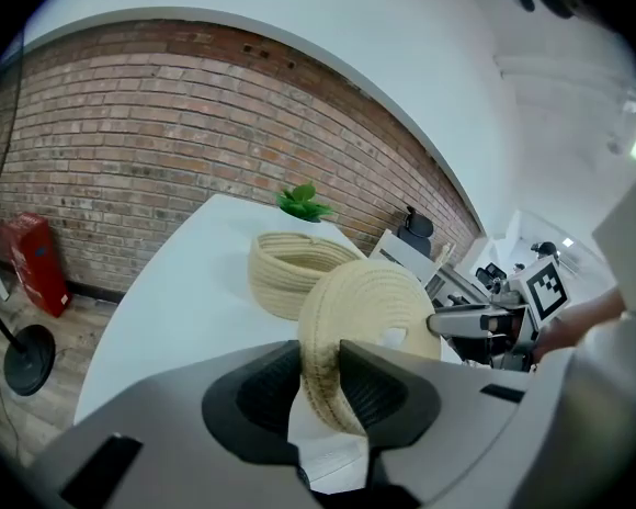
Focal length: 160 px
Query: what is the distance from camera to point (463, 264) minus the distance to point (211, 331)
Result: By about 191.1cm.
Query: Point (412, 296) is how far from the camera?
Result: Approximately 14.5cm.
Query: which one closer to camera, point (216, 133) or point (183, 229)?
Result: Point (183, 229) is closer.
